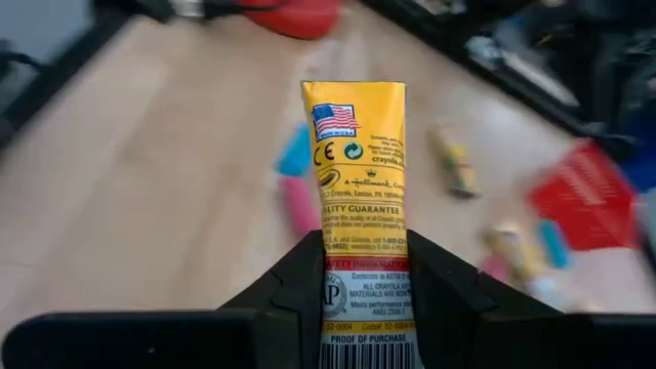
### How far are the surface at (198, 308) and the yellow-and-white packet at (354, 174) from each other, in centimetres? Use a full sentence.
distance from the surface at (198, 308) to the yellow-and-white packet at (354, 174) is roughly 14.0 cm

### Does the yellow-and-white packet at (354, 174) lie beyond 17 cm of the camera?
No.

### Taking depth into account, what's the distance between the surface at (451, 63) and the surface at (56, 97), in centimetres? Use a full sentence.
The distance of the surface at (451, 63) from the surface at (56, 97) is about 50.6 cm.

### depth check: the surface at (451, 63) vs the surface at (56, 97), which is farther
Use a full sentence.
For the surface at (451, 63) versus the surface at (56, 97), the deeper object is the surface at (451, 63).

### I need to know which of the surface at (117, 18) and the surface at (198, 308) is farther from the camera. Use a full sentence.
Measured from the camera, the farther of the surface at (117, 18) and the surface at (198, 308) is the surface at (117, 18).

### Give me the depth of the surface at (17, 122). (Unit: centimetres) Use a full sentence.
Along the camera's viewing axis, the surface at (17, 122) is 18.5 cm out.

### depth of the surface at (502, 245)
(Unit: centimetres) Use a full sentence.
From the lens, the surface at (502, 245) is about 32.4 cm away.

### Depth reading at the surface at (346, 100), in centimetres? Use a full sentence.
Judging by eye, the surface at (346, 100) is 10.2 cm from the camera.

